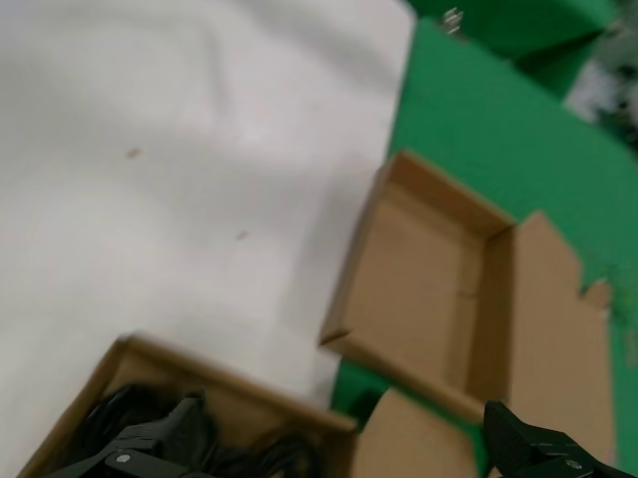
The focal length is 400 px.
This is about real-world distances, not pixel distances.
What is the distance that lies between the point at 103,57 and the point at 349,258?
1.049 ft

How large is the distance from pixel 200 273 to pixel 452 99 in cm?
50.3

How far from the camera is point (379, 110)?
1.820 ft

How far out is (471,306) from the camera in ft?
1.564

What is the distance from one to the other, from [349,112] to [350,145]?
0.055 metres

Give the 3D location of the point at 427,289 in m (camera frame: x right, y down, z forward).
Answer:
(0.125, 0.058, 0.458)

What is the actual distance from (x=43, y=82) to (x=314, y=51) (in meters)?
0.329

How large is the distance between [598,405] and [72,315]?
58.5 cm

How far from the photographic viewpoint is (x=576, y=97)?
265.4cm

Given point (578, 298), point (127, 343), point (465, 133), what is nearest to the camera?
point (127, 343)

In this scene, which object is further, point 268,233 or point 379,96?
point 379,96

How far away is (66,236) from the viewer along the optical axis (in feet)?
1.037

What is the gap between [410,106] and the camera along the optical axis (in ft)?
1.934

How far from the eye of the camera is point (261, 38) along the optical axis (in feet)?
1.670

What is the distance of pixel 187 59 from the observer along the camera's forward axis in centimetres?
44.2

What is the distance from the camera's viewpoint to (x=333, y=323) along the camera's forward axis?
35.3 centimetres

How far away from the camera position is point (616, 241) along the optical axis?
2.224 ft

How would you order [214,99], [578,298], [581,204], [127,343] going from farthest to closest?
[581,204]
[578,298]
[214,99]
[127,343]

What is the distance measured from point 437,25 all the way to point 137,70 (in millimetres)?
555

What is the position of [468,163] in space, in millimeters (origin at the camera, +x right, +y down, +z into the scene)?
(222, -111, 593)

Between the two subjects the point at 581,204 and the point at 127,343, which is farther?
the point at 581,204

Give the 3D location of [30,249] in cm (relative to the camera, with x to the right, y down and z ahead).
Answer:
(-22.0, 0.8, 30.2)
